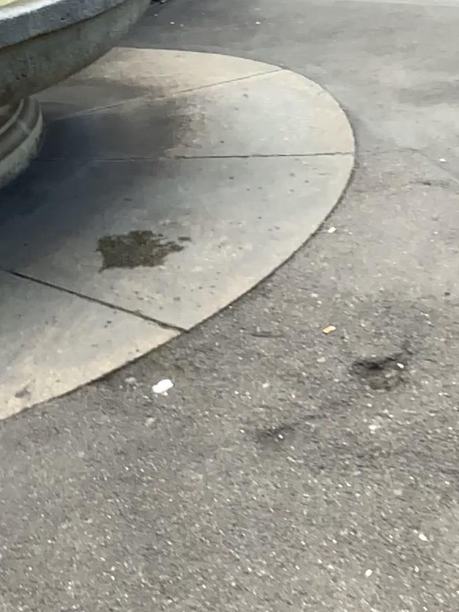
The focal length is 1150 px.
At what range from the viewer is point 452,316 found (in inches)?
127

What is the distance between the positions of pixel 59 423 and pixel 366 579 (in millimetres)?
963

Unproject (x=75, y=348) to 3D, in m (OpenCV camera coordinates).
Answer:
(-0.42, 0.12, 3.21)

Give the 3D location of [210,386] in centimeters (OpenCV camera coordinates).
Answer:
(-5, 21, 299)

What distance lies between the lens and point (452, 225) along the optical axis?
149 inches

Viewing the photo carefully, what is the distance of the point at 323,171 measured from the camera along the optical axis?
14.2 feet

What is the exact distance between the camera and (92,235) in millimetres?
3904

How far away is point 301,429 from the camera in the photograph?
277 cm

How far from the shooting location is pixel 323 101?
16.3 ft

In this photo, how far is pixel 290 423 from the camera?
2.79 meters

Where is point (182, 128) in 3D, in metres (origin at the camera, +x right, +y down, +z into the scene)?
(-0.19, -0.74, 4.81)

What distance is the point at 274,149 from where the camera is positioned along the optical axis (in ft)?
14.9

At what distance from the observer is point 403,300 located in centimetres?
334
